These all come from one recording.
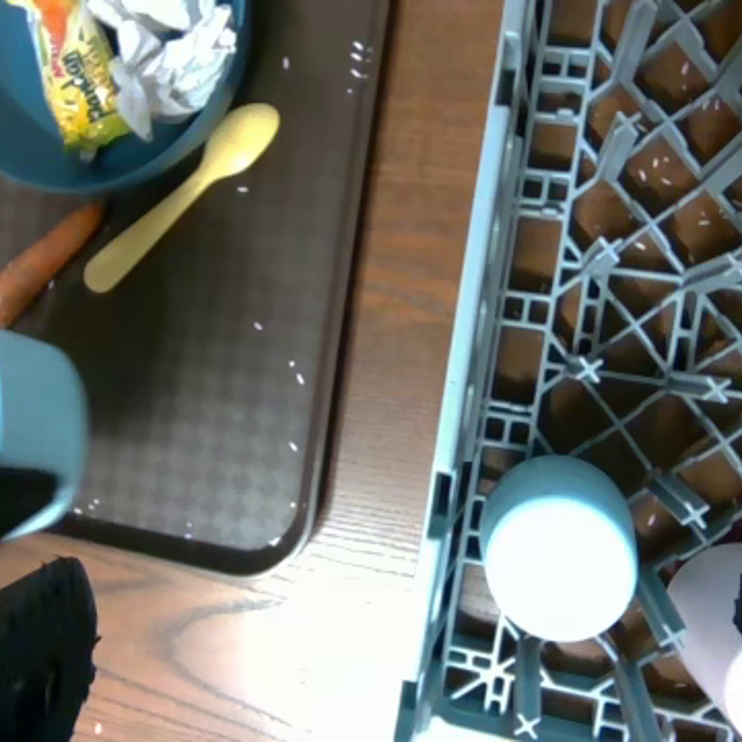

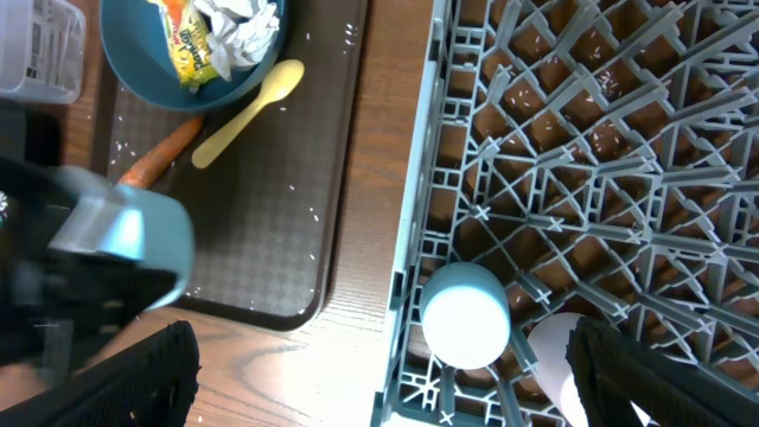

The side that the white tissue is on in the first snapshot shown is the left.
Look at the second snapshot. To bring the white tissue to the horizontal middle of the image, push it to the right.
